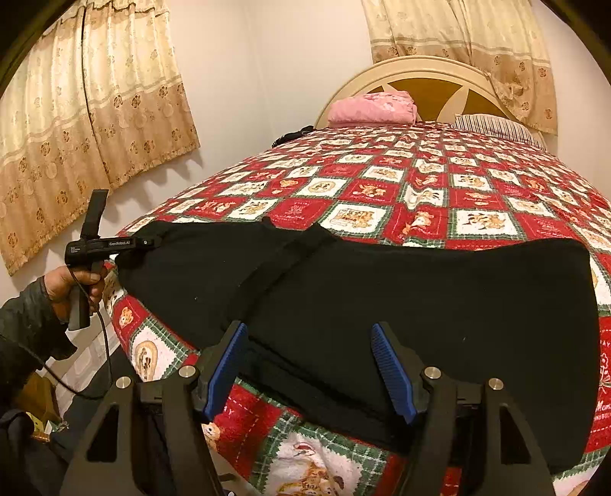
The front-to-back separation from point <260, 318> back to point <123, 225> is 0.945 m.
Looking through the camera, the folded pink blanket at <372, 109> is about 1.169 m away.
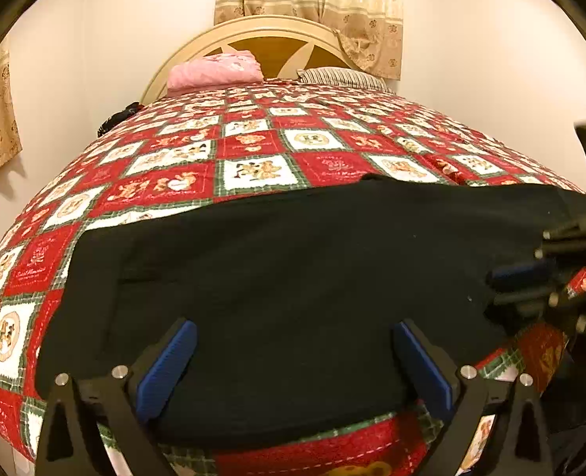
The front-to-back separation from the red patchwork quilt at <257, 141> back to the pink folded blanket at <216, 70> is 0.733 m.
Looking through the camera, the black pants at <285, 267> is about 0.127 m away.
